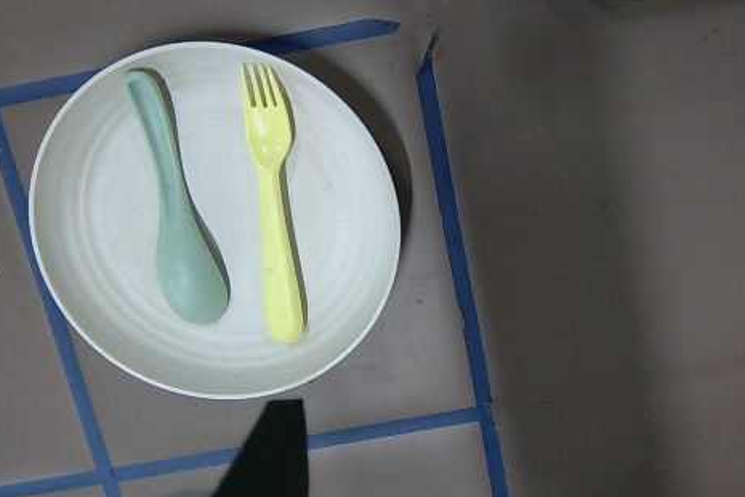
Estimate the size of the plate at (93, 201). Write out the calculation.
Actual size ≈ 20.1 cm
Edges: (37, 162), (391, 280)
Size in the image = √((391 − 37)² + (280 − 162)²) = 373 px
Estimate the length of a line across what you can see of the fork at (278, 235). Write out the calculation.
Actual size ≈ 16.1 cm
Edges: (262, 64), (289, 342)
Size in the image = √((289 − 262)² + (342 − 64)²) = 279 px
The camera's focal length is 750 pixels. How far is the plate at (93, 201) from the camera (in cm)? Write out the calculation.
Distance = focal length × actual size ÷ size in the image = 750 × 20.1 ÷ 373 = 40.4 cm
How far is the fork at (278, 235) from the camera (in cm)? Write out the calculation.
Distance = focal length × actual size ÷ size in the image = 750 × 16.1 ÷ 279 = 43.3 cm
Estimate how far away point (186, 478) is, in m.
0.481
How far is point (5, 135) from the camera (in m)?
0.423
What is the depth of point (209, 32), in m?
0.410
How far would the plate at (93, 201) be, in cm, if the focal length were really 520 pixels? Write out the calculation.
Distance = focal length × actual size ÷ size in the image = 520 × 20.1 ÷ 373 = 28.0 cm
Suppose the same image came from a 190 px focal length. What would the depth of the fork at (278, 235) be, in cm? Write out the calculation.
Distance = focal length × actual size ÷ size in the image = 190 × 16.1 ÷ 279 = 11.0 cm
